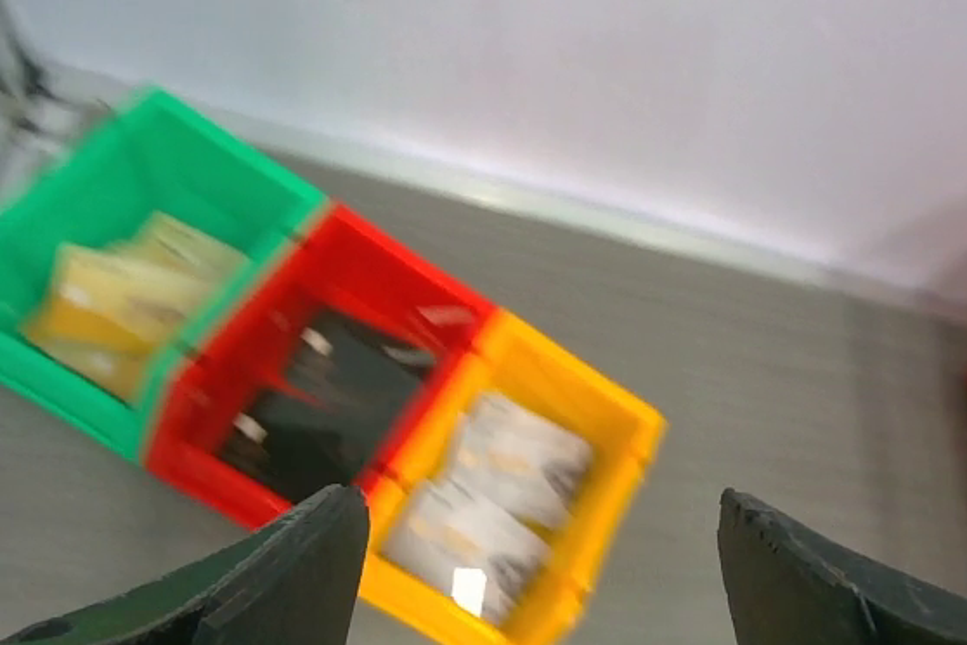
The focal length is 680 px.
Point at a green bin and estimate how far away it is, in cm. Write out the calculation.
Location: (156, 156)
Edges: (25, 394), (223, 131)
Span in the image = sqrt((223 - 25)^2 + (394 - 131)^2) = 329 px
Physical span: about 18.2 cm
Depth = focal length * physical span / span in the image = 680 * 18.2 / 329 = 37.6 cm
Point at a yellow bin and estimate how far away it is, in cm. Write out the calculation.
Location: (517, 363)
Edges: (426, 634), (592, 370)
Span in the image = sqrt((592 - 426)^2 + (634 - 370)^2) = 312 px
Physical span: about 18.2 cm
Depth = focal length * physical span / span in the image = 680 * 18.2 / 312 = 39.7 cm
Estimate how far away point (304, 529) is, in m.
0.114
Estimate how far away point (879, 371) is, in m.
0.599
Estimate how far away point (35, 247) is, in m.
0.356
